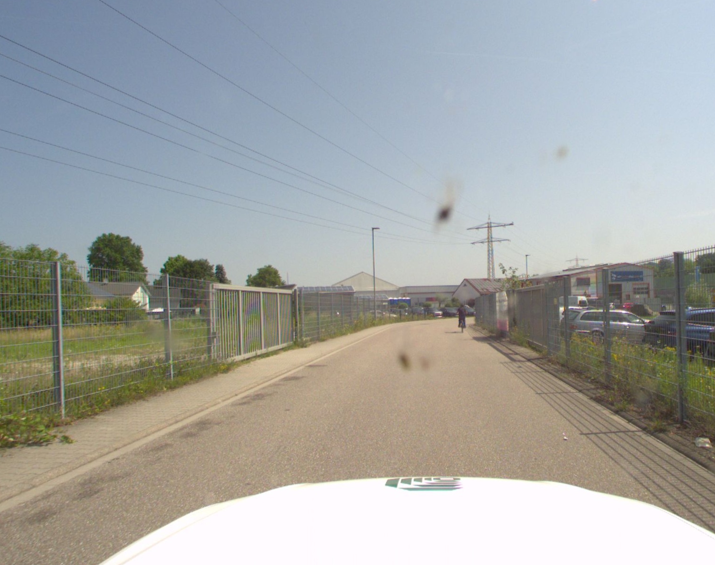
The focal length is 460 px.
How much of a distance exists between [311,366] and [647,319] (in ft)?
25.9

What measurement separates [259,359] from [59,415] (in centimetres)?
715

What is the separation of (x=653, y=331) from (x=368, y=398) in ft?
14.3

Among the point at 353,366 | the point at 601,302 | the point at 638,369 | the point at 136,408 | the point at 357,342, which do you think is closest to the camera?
the point at 638,369

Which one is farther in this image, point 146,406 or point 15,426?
point 146,406

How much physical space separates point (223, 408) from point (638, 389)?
245 inches

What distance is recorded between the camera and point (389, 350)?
15391 mm

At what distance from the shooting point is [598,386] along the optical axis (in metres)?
7.31

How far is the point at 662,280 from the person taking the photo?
5.62 metres

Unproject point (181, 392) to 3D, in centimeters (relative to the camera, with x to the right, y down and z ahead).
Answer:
(-300, 191, 844)

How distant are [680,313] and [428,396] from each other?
152 inches

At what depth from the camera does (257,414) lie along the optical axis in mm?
6685

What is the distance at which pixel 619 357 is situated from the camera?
22.3ft

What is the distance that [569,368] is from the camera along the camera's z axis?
9764 millimetres

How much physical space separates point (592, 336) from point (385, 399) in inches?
169

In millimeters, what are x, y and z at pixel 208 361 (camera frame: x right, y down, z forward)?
(-3218, 1742, 10620)

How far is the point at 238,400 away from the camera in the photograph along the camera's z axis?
765cm

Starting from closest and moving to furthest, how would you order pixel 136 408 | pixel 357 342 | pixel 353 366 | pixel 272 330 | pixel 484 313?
pixel 136 408, pixel 353 366, pixel 272 330, pixel 357 342, pixel 484 313

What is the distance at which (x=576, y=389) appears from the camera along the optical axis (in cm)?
765

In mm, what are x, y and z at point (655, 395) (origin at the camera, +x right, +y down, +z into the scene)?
(4047, 1505, 5725)

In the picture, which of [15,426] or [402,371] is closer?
[15,426]

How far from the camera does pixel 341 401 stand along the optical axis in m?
7.34
